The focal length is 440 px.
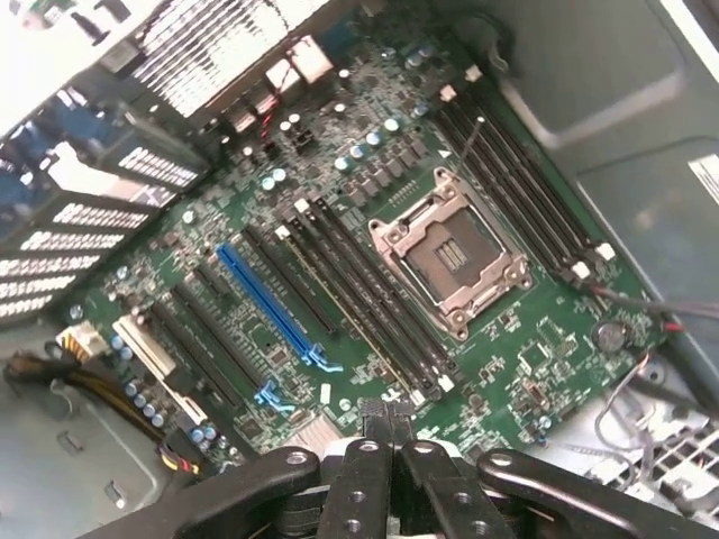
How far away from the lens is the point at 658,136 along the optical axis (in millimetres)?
205

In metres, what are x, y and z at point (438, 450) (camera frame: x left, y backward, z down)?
(-0.020, -0.109, 0.043)

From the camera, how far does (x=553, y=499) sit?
8.8 centimetres

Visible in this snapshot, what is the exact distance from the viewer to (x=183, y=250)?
0.972ft

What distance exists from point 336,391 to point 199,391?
91mm

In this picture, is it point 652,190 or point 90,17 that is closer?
point 90,17

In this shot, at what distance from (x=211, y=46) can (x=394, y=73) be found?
4.95 inches

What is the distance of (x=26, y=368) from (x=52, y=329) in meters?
0.067

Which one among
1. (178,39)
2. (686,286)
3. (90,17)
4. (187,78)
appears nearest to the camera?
(90,17)

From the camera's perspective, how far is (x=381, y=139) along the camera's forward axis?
0.962ft

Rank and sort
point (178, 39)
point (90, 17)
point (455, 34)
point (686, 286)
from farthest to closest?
1. point (455, 34)
2. point (686, 286)
3. point (178, 39)
4. point (90, 17)

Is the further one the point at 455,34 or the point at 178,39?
the point at 455,34

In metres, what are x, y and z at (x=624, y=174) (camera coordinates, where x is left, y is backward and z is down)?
(-0.149, -0.245, -0.056)

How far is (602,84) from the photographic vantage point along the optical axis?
0.216m

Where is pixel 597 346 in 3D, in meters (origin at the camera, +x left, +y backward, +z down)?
(-0.167, -0.307, 0.050)

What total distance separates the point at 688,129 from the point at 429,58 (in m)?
0.161

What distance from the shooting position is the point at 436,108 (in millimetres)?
275

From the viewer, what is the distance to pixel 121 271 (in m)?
0.295

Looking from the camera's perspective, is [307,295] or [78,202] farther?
[307,295]

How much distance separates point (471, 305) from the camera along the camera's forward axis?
0.299 metres

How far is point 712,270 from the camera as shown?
0.238m

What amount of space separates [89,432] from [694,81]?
1.147 ft

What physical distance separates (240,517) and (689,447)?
0.342 metres
